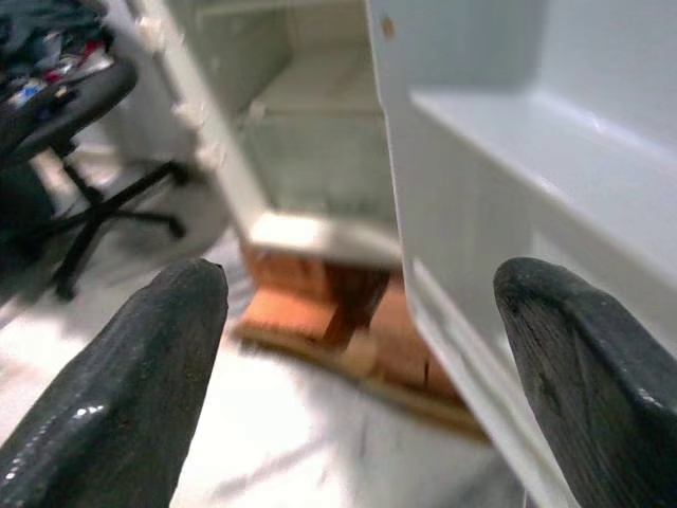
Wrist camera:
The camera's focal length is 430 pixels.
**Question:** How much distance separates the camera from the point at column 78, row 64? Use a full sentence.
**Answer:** The distance from the camera to the point at column 78, row 64 comes out to 1055 mm.

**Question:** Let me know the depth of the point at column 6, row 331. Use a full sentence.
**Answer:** From where the picture was taken, the point at column 6, row 331 is about 1170 mm away.

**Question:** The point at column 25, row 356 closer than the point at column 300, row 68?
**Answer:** No.

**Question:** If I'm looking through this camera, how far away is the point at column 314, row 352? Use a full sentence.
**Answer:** The photo places the point at column 314, row 352 at a depth of 875 mm.

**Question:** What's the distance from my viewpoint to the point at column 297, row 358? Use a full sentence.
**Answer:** Along the camera's viewing axis, the point at column 297, row 358 is 927 mm out.

